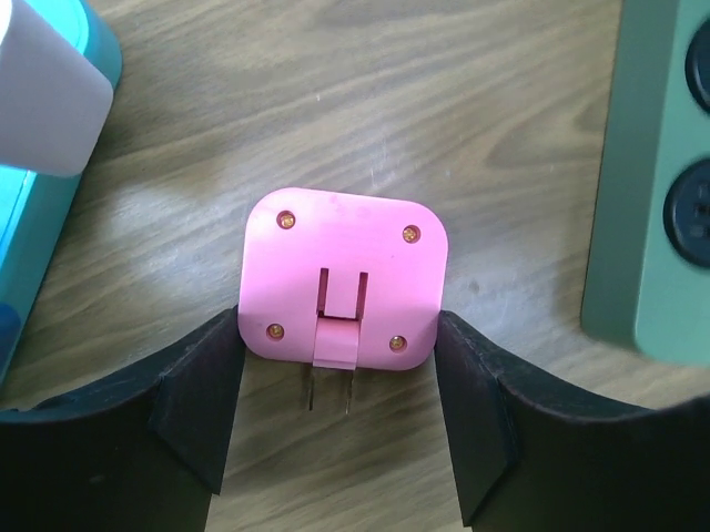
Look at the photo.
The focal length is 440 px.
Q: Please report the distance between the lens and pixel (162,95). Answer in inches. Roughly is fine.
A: 6in.
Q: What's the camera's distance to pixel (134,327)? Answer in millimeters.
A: 149mm.
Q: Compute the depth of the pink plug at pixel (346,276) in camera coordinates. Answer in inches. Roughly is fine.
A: 5in.
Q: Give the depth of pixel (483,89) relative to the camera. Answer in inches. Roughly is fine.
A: 6in.
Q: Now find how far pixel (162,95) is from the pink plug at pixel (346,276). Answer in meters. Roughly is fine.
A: 0.09m.
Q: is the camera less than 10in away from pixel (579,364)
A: Yes.
